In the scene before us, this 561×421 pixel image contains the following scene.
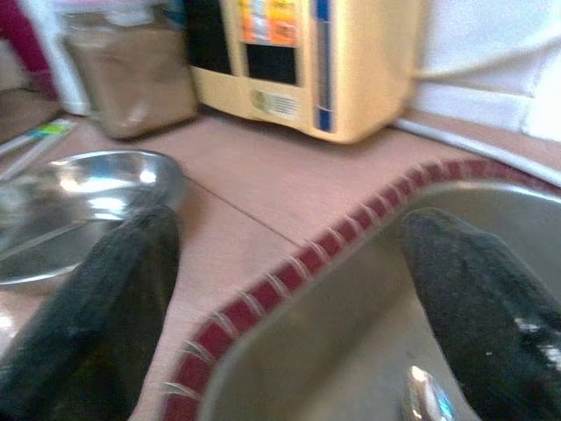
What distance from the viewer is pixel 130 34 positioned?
0.36 m

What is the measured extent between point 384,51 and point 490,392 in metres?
0.29

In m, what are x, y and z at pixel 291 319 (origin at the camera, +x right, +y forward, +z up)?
(0.009, 0.223, -0.072)

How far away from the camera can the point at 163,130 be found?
1.408 ft

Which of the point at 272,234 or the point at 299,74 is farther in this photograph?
the point at 299,74

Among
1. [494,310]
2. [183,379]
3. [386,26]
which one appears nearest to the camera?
[494,310]

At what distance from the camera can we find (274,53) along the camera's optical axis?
0.31 metres

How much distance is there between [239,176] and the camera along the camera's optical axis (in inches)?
12.71

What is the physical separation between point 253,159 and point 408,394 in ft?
0.83

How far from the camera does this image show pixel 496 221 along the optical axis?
11.90 inches

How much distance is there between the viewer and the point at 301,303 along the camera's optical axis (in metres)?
0.23

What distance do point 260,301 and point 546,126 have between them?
0.32m

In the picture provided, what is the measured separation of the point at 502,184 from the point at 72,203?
1.200 feet

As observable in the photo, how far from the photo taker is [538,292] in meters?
0.06

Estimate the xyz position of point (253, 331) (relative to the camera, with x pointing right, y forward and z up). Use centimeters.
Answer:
(-1.4, 20.0, -7.2)

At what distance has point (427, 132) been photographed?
350mm

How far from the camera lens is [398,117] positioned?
37.9cm

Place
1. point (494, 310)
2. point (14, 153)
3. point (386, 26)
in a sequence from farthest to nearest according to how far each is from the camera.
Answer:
point (14, 153), point (386, 26), point (494, 310)

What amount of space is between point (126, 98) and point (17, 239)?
0.603ft

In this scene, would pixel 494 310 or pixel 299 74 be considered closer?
pixel 494 310

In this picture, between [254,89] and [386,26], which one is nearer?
[386,26]

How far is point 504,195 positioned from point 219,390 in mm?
269

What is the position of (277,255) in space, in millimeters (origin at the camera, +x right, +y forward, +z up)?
(0, 235, -33)
